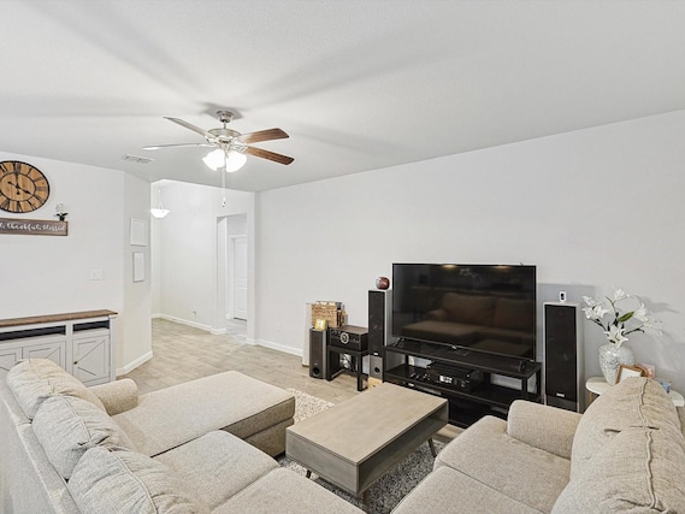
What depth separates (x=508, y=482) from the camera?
68.2 inches

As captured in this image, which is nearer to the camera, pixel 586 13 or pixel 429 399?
pixel 586 13

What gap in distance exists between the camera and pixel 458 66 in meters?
2.11

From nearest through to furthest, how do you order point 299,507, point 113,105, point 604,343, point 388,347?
point 299,507
point 113,105
point 604,343
point 388,347

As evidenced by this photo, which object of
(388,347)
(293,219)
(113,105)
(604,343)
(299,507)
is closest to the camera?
(299,507)

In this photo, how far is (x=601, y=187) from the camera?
10.3 ft

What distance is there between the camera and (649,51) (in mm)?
1984

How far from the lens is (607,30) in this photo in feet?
5.91

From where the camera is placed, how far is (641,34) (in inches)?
72.3

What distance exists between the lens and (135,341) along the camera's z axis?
4756 mm

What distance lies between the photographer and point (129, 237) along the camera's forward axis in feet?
15.1

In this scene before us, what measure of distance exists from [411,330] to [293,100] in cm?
252

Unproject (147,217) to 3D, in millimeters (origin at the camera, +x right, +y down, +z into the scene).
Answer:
(-2711, -550, 4981)

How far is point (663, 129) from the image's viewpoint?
9.54 ft

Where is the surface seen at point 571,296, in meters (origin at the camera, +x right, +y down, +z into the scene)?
(1.97, 0.34, 3.29)

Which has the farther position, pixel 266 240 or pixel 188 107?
pixel 266 240

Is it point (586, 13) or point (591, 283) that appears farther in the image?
point (591, 283)

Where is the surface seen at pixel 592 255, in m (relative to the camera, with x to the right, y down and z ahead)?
(2.08, -0.01, 3.19)

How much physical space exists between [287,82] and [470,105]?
51.4 inches

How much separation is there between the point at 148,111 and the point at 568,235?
11.6ft

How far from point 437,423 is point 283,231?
365 centimetres

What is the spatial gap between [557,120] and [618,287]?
1.42 meters

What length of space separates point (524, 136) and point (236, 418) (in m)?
3.28
